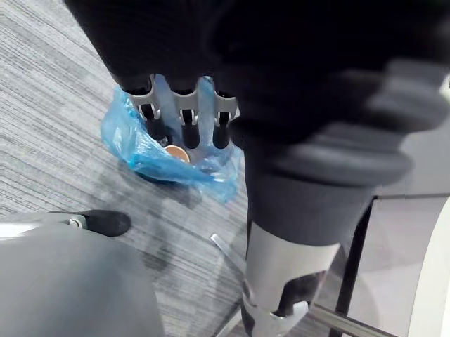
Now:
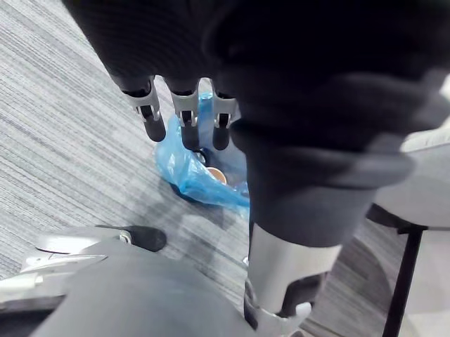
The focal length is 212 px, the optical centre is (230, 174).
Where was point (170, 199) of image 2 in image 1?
[132, 181]
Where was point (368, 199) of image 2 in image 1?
on the gripper
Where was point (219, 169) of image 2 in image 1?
[181, 147]
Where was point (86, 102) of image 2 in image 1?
[26, 75]
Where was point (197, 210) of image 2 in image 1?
[163, 192]
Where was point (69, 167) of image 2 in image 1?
[11, 149]
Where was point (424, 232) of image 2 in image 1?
[374, 201]
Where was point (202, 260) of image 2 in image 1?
[170, 240]
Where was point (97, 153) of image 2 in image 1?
[43, 133]
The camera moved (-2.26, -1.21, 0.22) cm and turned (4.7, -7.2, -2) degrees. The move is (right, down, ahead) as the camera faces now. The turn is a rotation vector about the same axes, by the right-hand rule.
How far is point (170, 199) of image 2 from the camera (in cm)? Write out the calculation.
Match in image 1: (132, 181)
Lens distortion: small
Corrected for the turn = (132, 181) rotated by (-4.7, 7.2, 2) degrees = (162, 195)
Disparity in x = 162 - 170 = -8 px, too small to triangulate
Depth by eye: about 59.1 cm
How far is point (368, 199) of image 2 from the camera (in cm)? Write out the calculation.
Match in image 1: it moves with the camera, so can't triangulate
Depth by eye: about 6.6 cm
